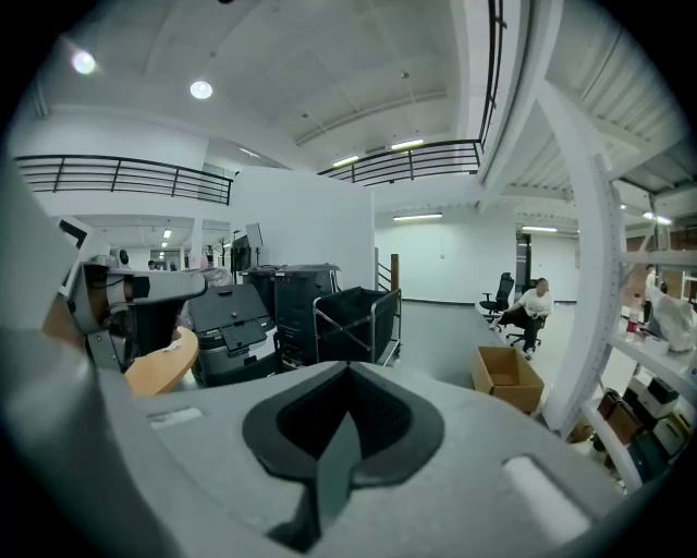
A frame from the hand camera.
the spot at pixel column 403, row 315 depth from viewpoint = 3.22 m
the spot at pixel column 485, row 201 distance from lens = 2.61 m
the spot at pixel column 425, row 318 camera range = 3.00 m
closer to viewer the spot at pixel column 449, row 326 vs the spot at pixel column 219, row 187 = The spot at pixel column 449, row 326
spatial distance the spot at pixel column 403, row 315 to the spot at pixel column 272, row 185 = 3.54 m
